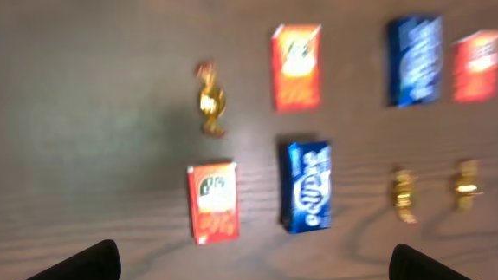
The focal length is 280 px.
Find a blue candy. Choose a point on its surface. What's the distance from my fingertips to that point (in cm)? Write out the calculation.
Where the fingertips would meet: at (249, 260), depth ≈ 9.6 cm
Blue candy: at (307, 184), depth ≈ 22.8 cm
Forward = object depth - fingertip depth = 22.8 - 9.6 = 13.2 cm
Right of the fingertips ≈ 4.7 cm
Down from the fingertips ≈ -1.4 cm
Straight-line distance = sqrt(forward^2 + right^2 + down^2) = sqrt(13.2^2 + 4.7^2 + (-1.4)^2) = 14.1 cm
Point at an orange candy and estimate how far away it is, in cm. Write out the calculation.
Position in the image: (213, 201)
Edge pixels: (211, 163), (216, 242)
Span in the image = sqrt((216 - 211)^2 + (242 - 163)^2) = 79 px
Real span ≈ 6.5 cm
Depth = focal length * real span / span in the image = 280 * 6.5 / 79 = 23.0 cm
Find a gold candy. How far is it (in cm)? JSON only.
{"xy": [210, 100], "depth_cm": 22.3}
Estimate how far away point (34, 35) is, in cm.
19.1
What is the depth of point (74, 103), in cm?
20.2
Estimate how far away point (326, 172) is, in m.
0.232
